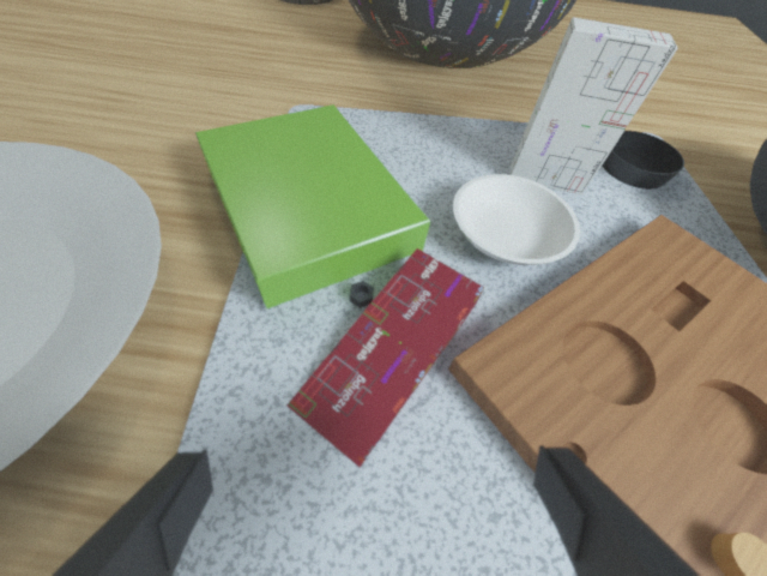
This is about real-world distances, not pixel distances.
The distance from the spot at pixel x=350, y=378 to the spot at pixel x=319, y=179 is 0.123 meters.
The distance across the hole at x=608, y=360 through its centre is 0.045 meters.
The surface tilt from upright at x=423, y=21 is 22 deg.
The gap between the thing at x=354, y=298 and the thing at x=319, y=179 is 0.008 meters.
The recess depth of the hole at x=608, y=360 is 0.007 meters.
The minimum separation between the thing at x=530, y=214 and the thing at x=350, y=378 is 0.023 meters.
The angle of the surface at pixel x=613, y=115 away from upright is 0 deg.
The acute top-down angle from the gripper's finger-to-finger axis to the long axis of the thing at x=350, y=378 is 53 deg.
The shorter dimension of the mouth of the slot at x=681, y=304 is 0.017 meters.
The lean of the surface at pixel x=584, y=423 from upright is 90 deg.
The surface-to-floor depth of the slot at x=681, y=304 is 0.007 meters.
